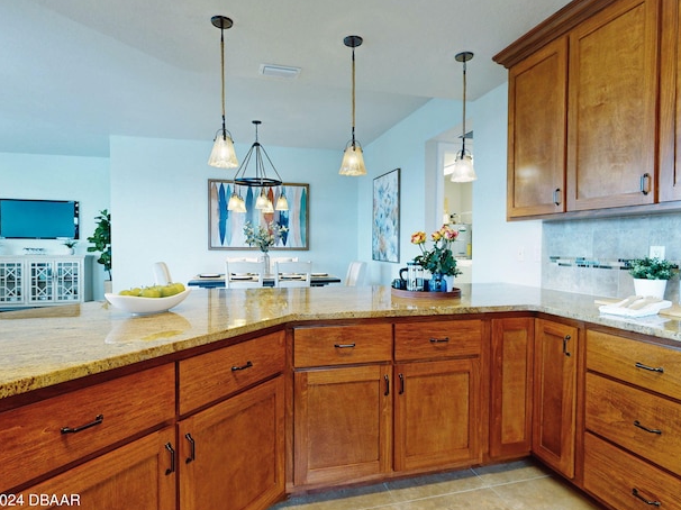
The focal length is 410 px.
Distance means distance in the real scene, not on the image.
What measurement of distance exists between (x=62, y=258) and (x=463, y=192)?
7309 millimetres

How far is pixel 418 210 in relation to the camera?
13.8 ft

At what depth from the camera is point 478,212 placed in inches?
127

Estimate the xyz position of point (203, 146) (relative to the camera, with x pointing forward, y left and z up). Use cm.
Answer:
(564, 189, 150)

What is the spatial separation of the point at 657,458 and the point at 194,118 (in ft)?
15.6

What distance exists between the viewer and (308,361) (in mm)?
1763

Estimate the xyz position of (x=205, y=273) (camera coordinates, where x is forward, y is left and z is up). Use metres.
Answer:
(5.62, 1.86, -0.25)

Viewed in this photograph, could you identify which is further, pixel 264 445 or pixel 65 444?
pixel 264 445

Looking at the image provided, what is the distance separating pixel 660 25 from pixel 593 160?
1.84 feet

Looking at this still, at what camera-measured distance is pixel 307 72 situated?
2.67 m

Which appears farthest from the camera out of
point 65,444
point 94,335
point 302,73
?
point 302,73

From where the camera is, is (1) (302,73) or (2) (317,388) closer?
(2) (317,388)

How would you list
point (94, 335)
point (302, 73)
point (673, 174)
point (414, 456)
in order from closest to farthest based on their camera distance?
point (94, 335)
point (673, 174)
point (414, 456)
point (302, 73)

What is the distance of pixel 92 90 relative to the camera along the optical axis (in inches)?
147

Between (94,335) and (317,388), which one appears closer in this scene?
(94,335)

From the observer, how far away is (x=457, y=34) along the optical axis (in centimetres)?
219

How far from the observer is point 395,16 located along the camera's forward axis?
203 centimetres

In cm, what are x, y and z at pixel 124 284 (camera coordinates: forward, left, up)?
(548, 291, -40)

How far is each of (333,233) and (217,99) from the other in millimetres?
2700

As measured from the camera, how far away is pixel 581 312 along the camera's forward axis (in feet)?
5.82

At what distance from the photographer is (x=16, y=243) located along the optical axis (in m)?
6.37

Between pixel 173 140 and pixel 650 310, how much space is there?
18.1 ft

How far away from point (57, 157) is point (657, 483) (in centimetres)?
789
